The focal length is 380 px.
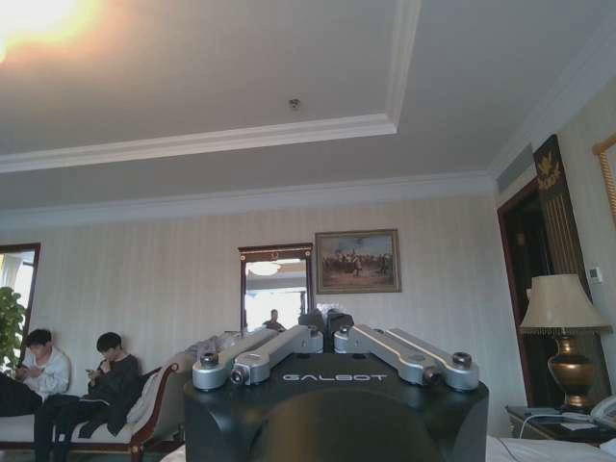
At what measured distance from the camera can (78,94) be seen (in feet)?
8.214

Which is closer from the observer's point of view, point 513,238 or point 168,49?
point 168,49

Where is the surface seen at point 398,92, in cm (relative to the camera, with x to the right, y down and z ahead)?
(62.3, -92.2, 244.8)

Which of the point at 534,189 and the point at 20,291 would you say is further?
the point at 20,291

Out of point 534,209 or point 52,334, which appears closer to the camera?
point 534,209

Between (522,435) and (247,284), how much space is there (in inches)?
100.34

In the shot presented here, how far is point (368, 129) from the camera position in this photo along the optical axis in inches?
114.41

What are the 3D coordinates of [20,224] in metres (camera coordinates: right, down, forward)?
(-3.319, -0.112, 4.385)

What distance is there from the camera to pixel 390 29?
6.687 feet

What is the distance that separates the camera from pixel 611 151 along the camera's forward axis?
1969 mm

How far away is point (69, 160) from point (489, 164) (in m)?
3.785

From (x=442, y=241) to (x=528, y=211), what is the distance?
0.771 meters

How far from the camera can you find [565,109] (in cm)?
233.6

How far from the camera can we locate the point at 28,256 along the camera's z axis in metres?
4.307

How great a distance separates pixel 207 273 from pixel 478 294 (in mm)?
2637

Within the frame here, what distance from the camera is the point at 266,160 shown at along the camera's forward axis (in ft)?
10.770

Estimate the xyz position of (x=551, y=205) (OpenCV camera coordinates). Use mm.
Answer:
(1698, -197, 2562)

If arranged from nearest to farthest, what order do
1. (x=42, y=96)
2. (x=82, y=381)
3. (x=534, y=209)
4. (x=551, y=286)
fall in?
1. (x=551, y=286)
2. (x=42, y=96)
3. (x=534, y=209)
4. (x=82, y=381)

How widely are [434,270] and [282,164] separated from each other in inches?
68.33

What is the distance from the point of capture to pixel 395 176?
3.726 m

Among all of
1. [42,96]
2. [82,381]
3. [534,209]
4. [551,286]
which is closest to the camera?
[551,286]

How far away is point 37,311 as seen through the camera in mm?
4081

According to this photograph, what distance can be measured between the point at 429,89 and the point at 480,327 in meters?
2.182
